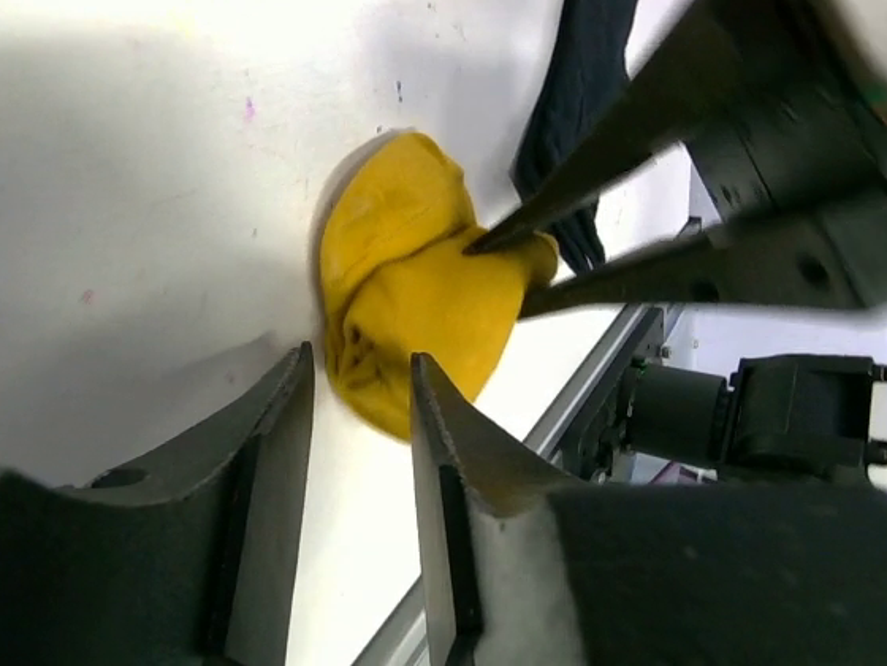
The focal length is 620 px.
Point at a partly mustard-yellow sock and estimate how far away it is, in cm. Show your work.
Pixel: (404, 294)
Edge pixels: (325, 230), (503, 349)
Size in the image = sqrt((503 - 325)**2 + (349 - 230)**2) = 214 px
True size ~ 6.4 cm
Distance from the camera = focal length * true size / size in the image = 620 * 6.4 / 214 = 18.5 cm
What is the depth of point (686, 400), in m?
0.395
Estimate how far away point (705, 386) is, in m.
0.397
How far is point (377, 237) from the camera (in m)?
0.179
